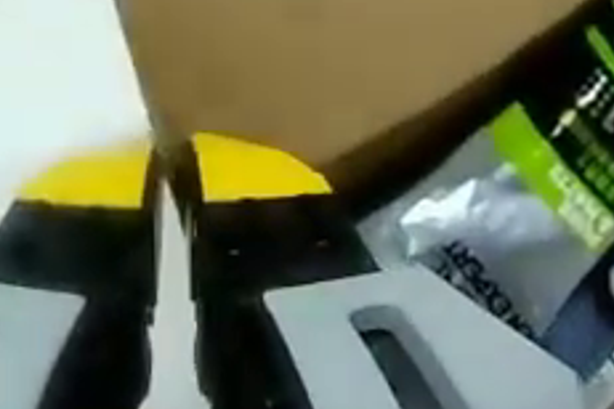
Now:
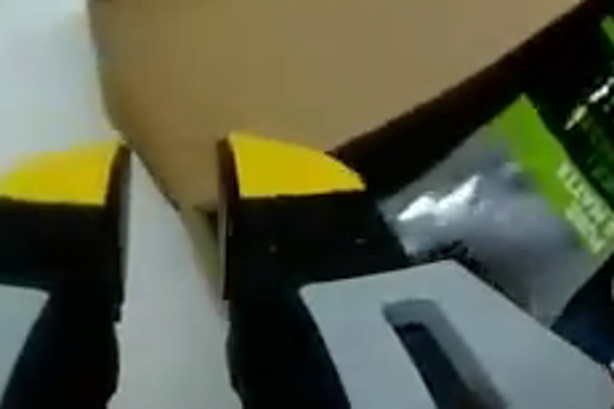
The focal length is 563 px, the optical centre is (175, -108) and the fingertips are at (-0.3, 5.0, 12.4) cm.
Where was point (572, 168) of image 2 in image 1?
[564, 169]
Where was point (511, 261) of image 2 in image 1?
[510, 258]
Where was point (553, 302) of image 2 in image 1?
[553, 295]
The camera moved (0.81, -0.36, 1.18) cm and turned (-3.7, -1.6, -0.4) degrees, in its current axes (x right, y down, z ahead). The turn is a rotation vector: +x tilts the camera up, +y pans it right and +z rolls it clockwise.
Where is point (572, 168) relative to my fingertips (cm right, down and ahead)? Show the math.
In image 1: (564, 169)
Lens distortion: large, but it has little effect on this depth
With the camera's turn undone = (564, 169) rotated by (3.7, 1.6, 0.4) degrees = (574, 133)
Disparity in y = 133 - 168 = -35 px
Pixels from centre = 133 - (-108) = 241 px
Depth = (focal length × move down - pixels from centre × move ahead) / disparity = (563 × (-0.36) - 241 × 1.18) / (-35) = (-202.68 - 284.38) / (-35) = -487.06 / (-35) = 13.9 cm
Right of the camera ≈ 13.6 cm
Down from the camera ≈ 9.5 cm
Offset = (right, down, depth) - fingertips = (13.6, 9.5, 13.9) - (-0.3, 5.0, 12.4) = (13.9, 4.5, 1.5) cm
Would the fingertips close on that exact spot? no
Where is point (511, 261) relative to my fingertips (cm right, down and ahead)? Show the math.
In image 1: (510, 258)
Lens distortion: large, but it has little effect on this depth
With the camera's turn undone = (510, 258) rotated by (3.7, 1.6, 0.4) degrees = (516, 216)
Disparity in y = 216 - 261 = -45 px
Pixels from centre = 216 - (-108) = 324 px
Depth = (focal length × move down - pixels from centre × move ahead) / disparity = (563 × (-0.36) - 324 × 1.18) / (-45) = (-202.68 - 382.32) / (-45) = -585 / (-45) = 13.0 cm
Right of the camera ≈ 11.1 cm
Down from the camera ≈ 12.2 cm
Offset = (right, down, depth) - fingertips = (11.1, 12.2, 13.0) - (-0.3, 5.0, 12.4) = (11.4, 7.2, 0.6) cm
Would the fingertips close on that exact spot? no
